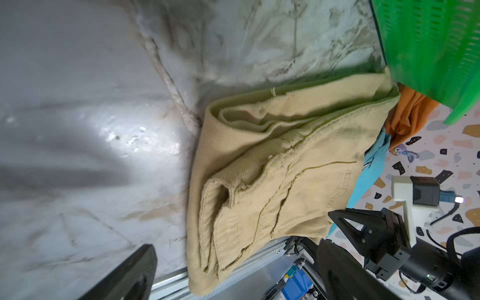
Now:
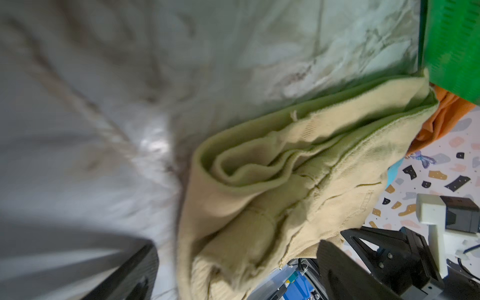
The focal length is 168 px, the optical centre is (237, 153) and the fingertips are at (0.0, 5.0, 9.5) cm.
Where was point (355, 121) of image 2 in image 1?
[327, 106]
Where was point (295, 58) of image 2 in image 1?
[280, 59]
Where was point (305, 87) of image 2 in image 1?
[289, 78]
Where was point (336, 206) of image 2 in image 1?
[320, 183]
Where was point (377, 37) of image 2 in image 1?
[341, 45]
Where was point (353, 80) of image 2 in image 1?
[327, 76]
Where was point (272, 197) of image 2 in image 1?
[258, 149]
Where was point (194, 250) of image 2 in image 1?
[203, 180]
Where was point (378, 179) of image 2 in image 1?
[353, 158]
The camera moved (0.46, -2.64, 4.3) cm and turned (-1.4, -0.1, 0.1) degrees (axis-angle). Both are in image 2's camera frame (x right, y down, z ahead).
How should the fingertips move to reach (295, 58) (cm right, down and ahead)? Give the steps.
Match in image 1: (280, 59)
Lens distortion: small
With the camera's turn undone = (280, 59) rotated by (1.4, 0.1, -0.1) degrees = (281, 53)
Disparity in x = 281 − 295 = -14 px
Pixels from centre = 281 − 237 = 44 px
Depth = (focal length × move right − pixels from centre × move ahead) ÷ disparity = (168 × 0.46 − 44 × 4.3) ÷ (-14) = (77.28 − 189.2) ÷ (-14) = -111.92 ÷ (-14) = 8.0 cm
Right of the camera ≈ 2.8 cm
Down from the camera ≈ -4.2 cm
From the fingertips = (right, down, depth) − fingertips = (2.8, -4.2, 8.0) − (0.0, 5.0, 9.5) = (2.8, -9.2, -1.5) cm
If I closed now, would that point be between the fingertips? no
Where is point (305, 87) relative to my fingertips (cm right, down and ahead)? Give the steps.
Match in image 1: (289, 78)
Lens distortion: small
With the camera's turn undone = (289, 78) rotated by (1.4, 0.1, -0.1) degrees = (290, 73)
Disparity in x = 290 − 305 = -15 px
Pixels from centre = 290 − 237 = 53 px
Depth = (focal length × move right − pixels from centre × move ahead) ÷ disparity = (168 × 0.46 − 53 × 4.3) ÷ (-15) = (77.28 − 227.9) ÷ (-15) = -150.62 ÷ (-15) = 10.0 cm
Right of the camera ≈ 4.1 cm
Down from the camera ≈ -3.7 cm
From the fingertips = (right, down, depth) − fingertips = (4.1, -3.7, 10.0) − (0.0, 5.0, 9.5) = (4.1, -8.7, 0.5) cm
If I closed now, would that point be between the fingertips? no
